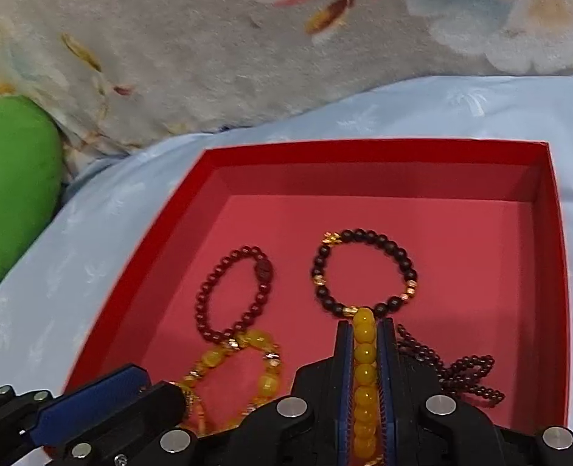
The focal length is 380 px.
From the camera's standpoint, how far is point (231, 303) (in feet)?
0.790

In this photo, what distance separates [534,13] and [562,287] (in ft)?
0.825

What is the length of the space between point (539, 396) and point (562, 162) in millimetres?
153

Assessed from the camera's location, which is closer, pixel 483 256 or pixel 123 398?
pixel 123 398

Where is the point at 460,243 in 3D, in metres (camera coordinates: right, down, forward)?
(0.101, 0.006, 0.204)

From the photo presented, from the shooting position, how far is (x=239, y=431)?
7.3 centimetres

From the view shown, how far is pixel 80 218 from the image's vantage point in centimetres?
39.0

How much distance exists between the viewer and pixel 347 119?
0.303m

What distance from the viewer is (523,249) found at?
0.601 ft

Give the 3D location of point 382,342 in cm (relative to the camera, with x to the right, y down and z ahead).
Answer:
(2.8, 3.2, 10.5)

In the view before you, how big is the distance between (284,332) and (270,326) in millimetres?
11

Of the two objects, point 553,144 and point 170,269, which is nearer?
point 553,144

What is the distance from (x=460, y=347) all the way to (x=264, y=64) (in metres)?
0.312

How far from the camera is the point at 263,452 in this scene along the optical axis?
0.066 m

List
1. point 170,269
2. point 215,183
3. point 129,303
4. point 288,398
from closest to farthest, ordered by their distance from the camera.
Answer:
point 288,398 < point 129,303 < point 170,269 < point 215,183

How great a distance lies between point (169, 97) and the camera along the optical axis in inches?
16.09

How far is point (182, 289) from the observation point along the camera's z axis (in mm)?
266
